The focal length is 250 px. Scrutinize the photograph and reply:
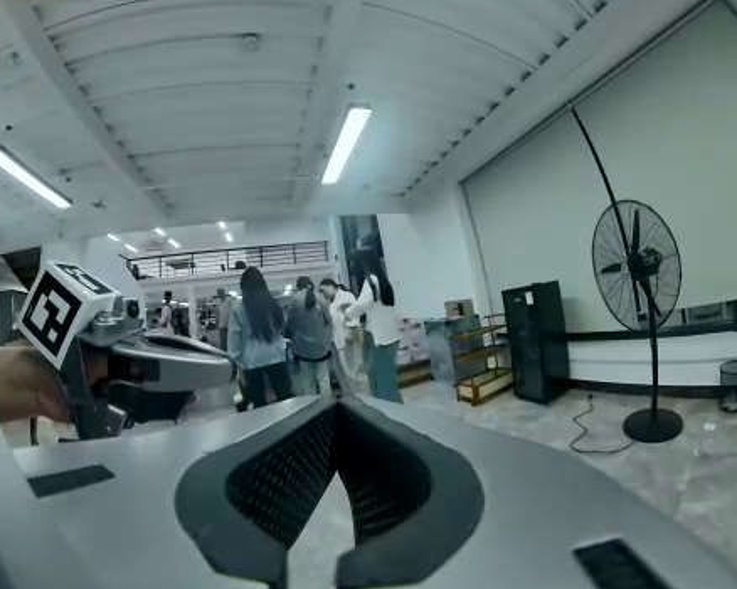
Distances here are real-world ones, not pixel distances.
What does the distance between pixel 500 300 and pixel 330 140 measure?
277.1 centimetres

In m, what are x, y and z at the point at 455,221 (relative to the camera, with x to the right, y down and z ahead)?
(1.195, -0.981, 3.326)

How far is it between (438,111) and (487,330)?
7.714 ft

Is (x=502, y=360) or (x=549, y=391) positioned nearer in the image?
(x=549, y=391)

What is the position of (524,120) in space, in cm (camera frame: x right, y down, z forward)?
(159.9, -168.3, 202.5)

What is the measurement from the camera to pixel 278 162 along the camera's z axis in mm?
2622

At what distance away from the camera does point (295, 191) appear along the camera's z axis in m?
3.295

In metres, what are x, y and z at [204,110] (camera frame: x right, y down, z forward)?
(-1.346, -1.540, 1.543)

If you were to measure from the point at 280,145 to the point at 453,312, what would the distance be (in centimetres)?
301.9

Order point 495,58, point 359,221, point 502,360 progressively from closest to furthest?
1. point 495,58
2. point 502,360
3. point 359,221

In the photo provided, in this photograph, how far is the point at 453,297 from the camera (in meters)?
3.614

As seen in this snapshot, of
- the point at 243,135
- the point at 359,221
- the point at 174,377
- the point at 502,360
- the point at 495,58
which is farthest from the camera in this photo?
the point at 359,221

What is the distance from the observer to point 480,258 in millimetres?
3266

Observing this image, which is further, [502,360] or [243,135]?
[502,360]

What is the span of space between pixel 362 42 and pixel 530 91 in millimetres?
1704

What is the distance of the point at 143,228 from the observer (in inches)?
111.28

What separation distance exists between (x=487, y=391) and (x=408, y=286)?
2.575 metres

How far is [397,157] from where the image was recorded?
3.020 m

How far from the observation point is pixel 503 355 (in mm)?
2795

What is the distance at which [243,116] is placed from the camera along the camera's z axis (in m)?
1.770

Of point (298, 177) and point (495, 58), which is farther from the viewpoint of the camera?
point (298, 177)

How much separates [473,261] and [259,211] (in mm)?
3110

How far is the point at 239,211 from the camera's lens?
332.9 centimetres
